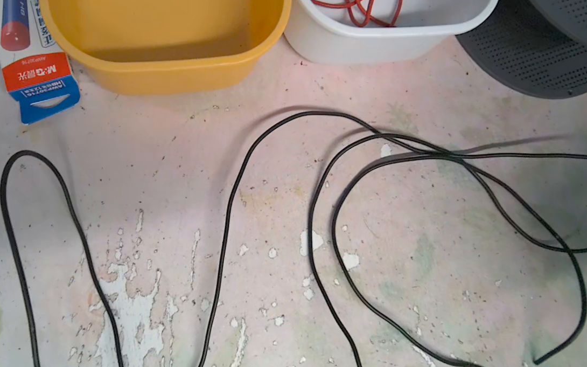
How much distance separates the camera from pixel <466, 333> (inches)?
12.6 in, roughly.
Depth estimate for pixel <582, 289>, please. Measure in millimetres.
Close to 360 mm.
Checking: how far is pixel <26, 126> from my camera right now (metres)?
It's about 0.246 m away.
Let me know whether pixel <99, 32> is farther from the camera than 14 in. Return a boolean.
False
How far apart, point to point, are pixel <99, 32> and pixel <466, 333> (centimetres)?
I get 37.5 cm.
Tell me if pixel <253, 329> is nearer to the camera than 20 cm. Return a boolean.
False
